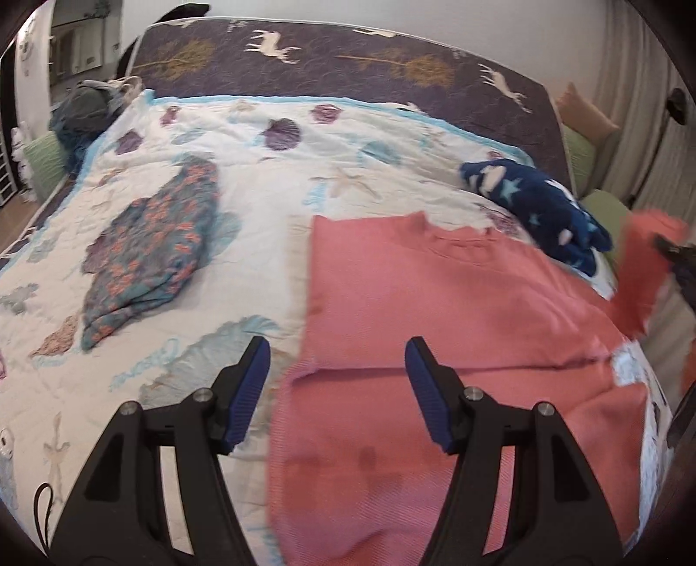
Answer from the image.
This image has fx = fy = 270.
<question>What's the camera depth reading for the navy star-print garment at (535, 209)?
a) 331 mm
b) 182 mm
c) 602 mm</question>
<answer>a</answer>
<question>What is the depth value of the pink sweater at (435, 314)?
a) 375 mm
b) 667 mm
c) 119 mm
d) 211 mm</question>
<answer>d</answer>
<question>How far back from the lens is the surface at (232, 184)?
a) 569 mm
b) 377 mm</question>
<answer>b</answer>
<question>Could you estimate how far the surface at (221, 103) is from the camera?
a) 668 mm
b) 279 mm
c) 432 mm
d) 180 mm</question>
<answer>a</answer>
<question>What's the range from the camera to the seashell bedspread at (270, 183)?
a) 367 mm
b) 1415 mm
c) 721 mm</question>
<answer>a</answer>
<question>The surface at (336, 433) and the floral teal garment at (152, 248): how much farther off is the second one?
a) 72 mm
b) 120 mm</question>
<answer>b</answer>
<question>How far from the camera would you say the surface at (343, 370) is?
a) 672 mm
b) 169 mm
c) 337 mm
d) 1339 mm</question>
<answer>b</answer>
